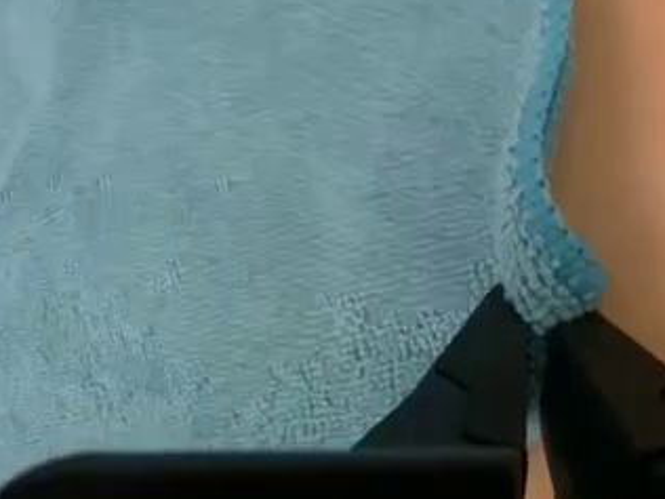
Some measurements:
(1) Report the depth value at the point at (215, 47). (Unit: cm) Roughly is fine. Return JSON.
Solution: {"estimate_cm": 15}
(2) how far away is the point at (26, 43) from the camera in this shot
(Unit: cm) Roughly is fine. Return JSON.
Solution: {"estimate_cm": 19}
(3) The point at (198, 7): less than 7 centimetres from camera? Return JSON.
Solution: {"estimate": false}
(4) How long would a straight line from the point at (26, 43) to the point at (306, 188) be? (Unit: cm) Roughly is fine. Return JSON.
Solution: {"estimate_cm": 10}
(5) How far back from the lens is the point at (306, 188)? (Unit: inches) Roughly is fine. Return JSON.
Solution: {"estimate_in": 5}
